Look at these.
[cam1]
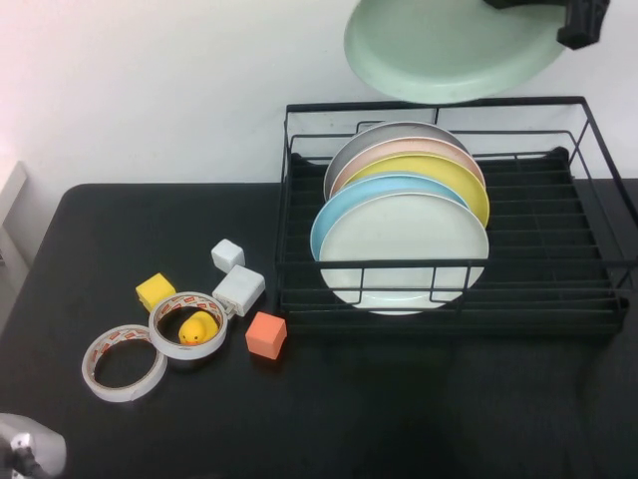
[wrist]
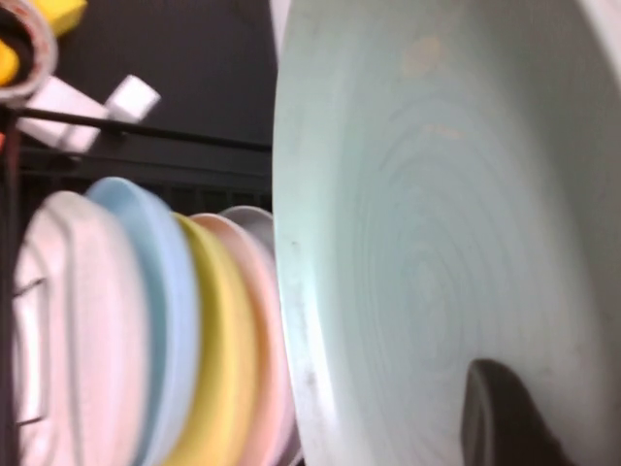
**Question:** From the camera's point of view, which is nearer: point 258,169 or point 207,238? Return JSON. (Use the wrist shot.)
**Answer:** {"value": "point 207,238"}

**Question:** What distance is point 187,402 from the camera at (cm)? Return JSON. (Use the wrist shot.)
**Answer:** {"value_cm": 30.8}

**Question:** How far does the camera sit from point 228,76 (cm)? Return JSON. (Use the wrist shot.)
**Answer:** {"value_cm": 59.8}

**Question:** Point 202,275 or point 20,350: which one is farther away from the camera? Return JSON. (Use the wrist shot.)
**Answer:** {"value": "point 20,350"}

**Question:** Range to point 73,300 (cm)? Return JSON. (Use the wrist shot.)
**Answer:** {"value_cm": 36.3}

